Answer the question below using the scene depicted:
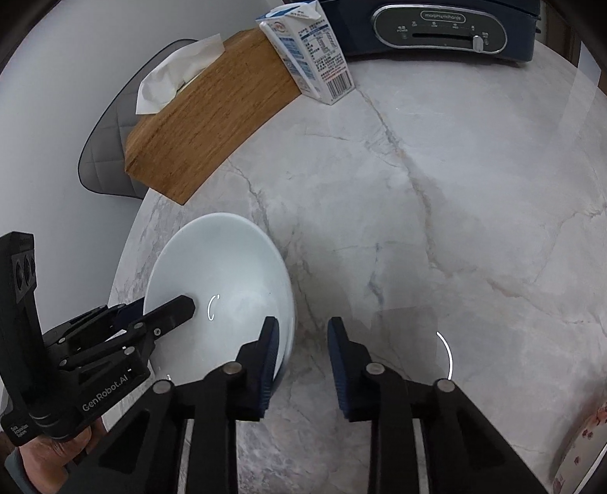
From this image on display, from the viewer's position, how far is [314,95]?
21.0 cm

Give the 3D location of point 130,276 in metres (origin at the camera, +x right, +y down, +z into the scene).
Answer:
(-0.238, 0.036, 0.264)

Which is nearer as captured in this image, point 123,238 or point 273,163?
point 273,163

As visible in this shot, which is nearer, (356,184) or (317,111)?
(356,184)

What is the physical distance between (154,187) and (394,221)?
0.232 metres

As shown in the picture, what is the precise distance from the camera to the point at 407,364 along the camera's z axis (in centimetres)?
11.7

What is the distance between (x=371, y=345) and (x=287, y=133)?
7.83 inches

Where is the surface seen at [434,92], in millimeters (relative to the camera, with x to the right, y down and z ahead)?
(124, -149, 167)

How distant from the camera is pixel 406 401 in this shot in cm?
5.8

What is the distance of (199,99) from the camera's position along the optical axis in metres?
0.184

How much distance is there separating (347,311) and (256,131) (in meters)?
0.209

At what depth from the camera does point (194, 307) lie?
6.25 inches

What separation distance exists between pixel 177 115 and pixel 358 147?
172mm

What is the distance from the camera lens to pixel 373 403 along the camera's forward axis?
0.211 feet

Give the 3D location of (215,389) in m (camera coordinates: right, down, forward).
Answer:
(-0.028, 0.045, 0.063)

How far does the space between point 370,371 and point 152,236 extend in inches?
11.64

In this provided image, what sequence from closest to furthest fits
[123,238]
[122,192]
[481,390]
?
[481,390], [122,192], [123,238]

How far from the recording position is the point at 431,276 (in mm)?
128

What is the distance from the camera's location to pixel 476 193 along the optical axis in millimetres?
130

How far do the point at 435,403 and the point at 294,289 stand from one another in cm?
11.7

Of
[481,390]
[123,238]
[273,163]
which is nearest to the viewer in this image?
[481,390]

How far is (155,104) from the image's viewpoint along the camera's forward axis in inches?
7.70

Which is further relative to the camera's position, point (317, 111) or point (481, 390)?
point (317, 111)
